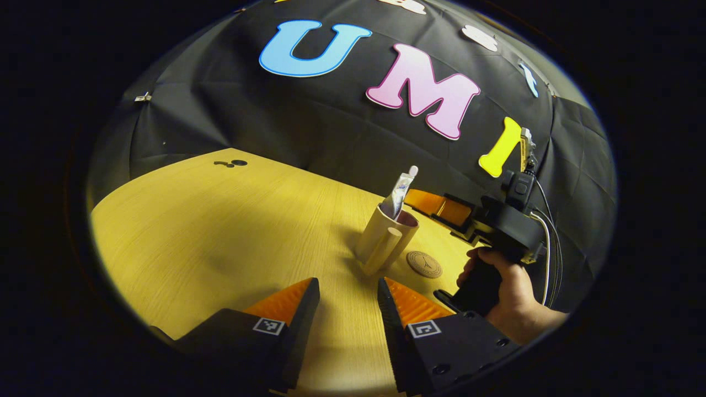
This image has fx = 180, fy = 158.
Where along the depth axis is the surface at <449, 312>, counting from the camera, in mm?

Somewhere near 78 millimetres.

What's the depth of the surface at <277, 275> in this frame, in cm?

It's 18.5 centimetres away.

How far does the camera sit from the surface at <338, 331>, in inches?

It's about 5.6 inches away.

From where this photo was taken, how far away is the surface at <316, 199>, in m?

The depth is 0.429 metres.

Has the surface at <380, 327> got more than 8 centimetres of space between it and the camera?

Yes

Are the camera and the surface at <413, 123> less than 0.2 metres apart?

No

